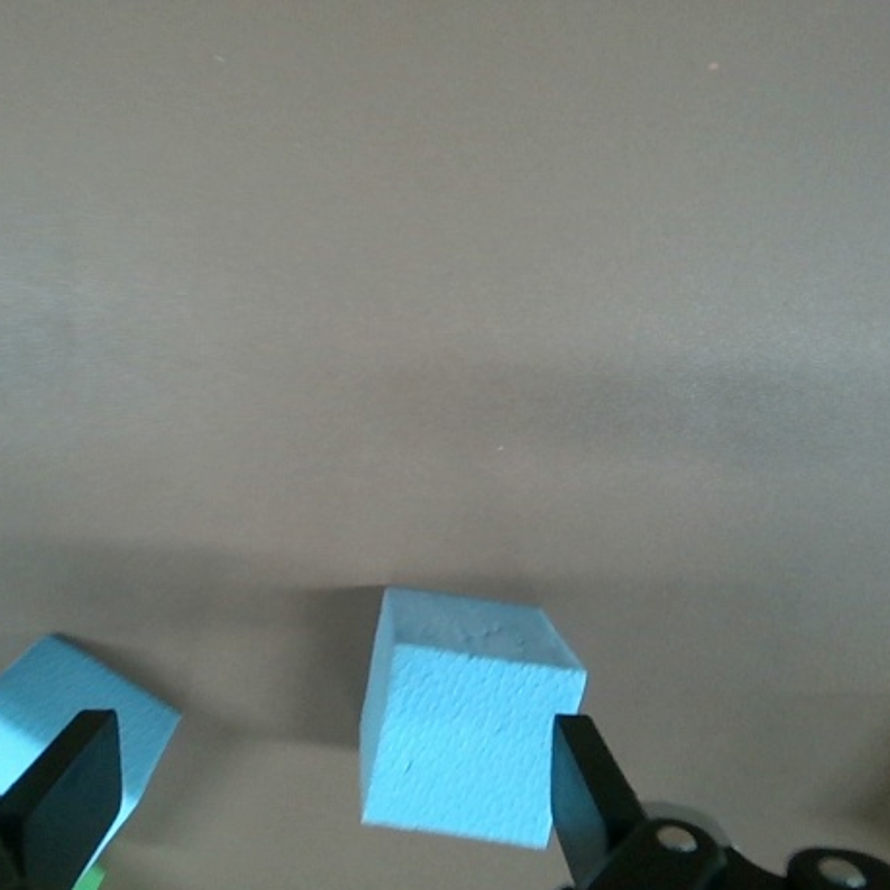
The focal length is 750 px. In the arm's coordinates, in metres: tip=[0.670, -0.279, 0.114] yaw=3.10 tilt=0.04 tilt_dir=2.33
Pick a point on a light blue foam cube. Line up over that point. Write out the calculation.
Light blue foam cube: pixel (8, 726)
Going straight down, the gripper lands at: (345, 601)
Gap right in the image ≈ -0.102 m
Gap up in the image ≈ -0.020 m
Image right, in the arm's axes = (cos(yaw), sin(yaw)) = (cos(3.10), sin(3.10)) = (-0.999, 0.042)
Image up, in the arm's axes = (-sin(yaw), cos(yaw)) = (-0.042, -0.999)
Move = gap right · image right + gap up · image up = -0.102 · (-0.999, 0.042) + (-0.020) · (-0.042, -0.999) = (0.103, 0.016) m
New position = tip + move = (0.670, -0.279) + (0.103, 0.016) = (0.773, -0.263) m
Length of the move = √(0.103² + 0.016²) = 0.104 m
Lined up already (within 0.02 m)? 0.104 ≥ 0.02, so no
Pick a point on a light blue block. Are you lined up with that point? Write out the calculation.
Light blue block: pixel (474, 677)
Going straight down, the gripper lands at: (345, 601)
Gap right in the image ≈ 0.039 m
Gap up in the image ≈ -0.007 m
Image right, in the arm's axes = (cos(yaw), sin(yaw)) = (cos(3.10), sin(3.10)) = (-0.999, 0.042)
Image up, in the arm's axes = (-sin(yaw), cos(yaw)) = (-0.042, -0.999)
Move = gap right · image right + gap up · image up = 0.039 · (-0.999, 0.042) + (-0.007) · (-0.042, -0.999) = (-0.039, 0.009) m
New position = tip + move = (0.670, -0.279) + (-0.039, 0.009) = (0.631, -0.270) m
Length of the move = √((-0.039)² + 0.009²) = 0.040 m
Lined up (within 0.02 m)? 0.040 ≥ 0.02, so no
